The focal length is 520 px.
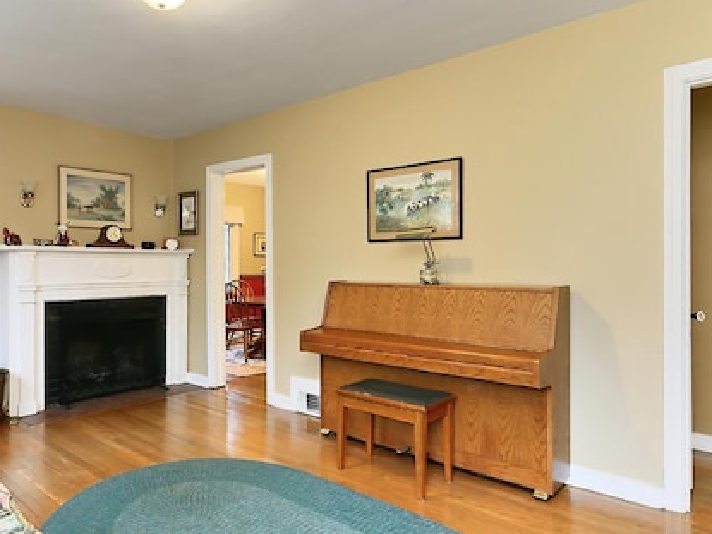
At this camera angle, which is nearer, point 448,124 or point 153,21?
point 153,21

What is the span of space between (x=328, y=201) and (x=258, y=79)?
3.32ft

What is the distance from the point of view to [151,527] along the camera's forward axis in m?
2.15

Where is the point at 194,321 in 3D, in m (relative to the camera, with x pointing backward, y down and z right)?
(-4.99, 0.55, -1.62)

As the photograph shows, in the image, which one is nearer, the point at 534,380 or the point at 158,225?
the point at 534,380

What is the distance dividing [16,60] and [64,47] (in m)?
0.44

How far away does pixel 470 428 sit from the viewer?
2.98 m

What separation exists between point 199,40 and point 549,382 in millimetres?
2612

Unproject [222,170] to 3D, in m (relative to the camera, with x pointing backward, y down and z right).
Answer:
(-4.78, -0.90, -1.27)

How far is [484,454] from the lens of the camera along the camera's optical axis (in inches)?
115

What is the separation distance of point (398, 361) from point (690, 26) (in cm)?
212

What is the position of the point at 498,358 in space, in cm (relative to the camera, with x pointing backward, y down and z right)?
(-269, 46, 69)

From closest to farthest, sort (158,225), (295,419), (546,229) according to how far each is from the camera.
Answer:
(546,229) < (295,419) < (158,225)

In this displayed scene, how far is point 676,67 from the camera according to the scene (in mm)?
2738

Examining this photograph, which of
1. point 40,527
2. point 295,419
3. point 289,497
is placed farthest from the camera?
point 295,419

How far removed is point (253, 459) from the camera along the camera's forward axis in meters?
3.06

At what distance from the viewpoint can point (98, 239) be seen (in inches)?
176

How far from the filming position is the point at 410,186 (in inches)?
141

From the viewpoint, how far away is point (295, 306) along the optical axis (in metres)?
4.19

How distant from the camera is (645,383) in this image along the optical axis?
2789 mm

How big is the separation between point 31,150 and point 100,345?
177cm

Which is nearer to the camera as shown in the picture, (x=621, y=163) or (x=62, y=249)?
(x=621, y=163)

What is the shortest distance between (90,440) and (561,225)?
126 inches
